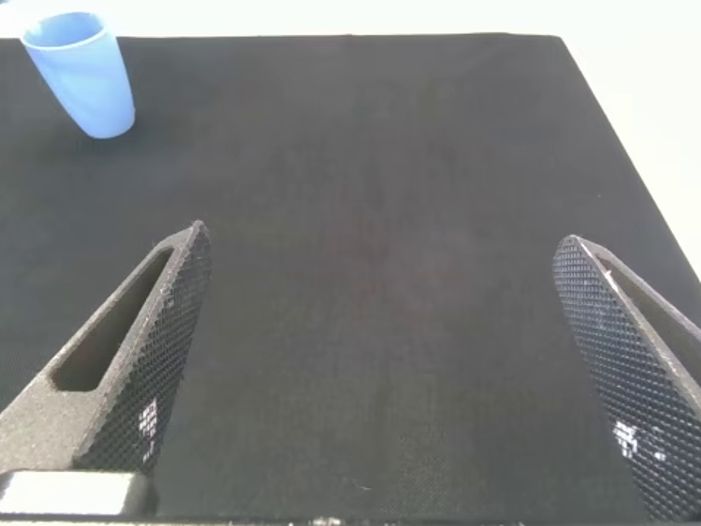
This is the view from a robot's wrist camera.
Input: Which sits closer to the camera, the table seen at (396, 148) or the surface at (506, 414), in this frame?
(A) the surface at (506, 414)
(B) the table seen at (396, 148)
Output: (A)
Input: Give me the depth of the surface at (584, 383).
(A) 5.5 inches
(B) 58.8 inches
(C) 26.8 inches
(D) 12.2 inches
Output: (D)
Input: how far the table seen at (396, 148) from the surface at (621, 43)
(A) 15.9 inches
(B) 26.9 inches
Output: (A)
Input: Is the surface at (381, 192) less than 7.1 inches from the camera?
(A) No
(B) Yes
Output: (A)
